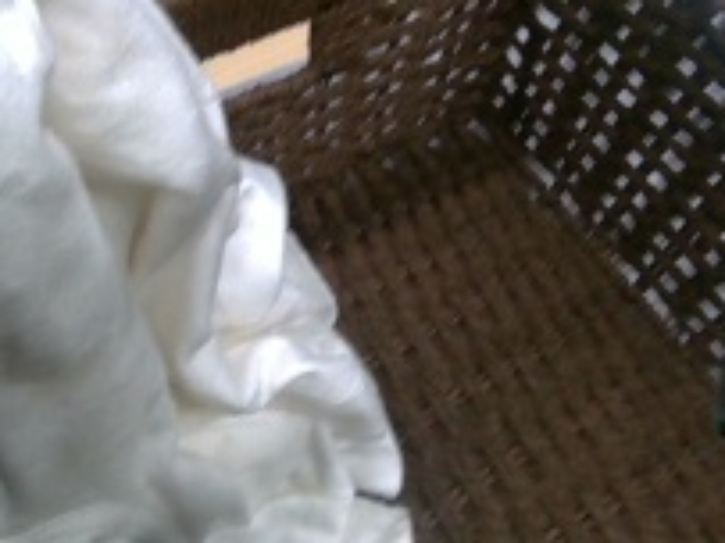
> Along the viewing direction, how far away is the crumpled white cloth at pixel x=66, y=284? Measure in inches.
4.5 inches.
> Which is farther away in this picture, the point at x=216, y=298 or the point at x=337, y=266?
The point at x=337, y=266.
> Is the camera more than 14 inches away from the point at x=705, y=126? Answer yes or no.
No.
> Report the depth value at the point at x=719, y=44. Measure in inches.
9.0 inches.
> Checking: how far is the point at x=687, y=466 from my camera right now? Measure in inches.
10.6 inches.
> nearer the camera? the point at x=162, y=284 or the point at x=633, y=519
The point at x=162, y=284.
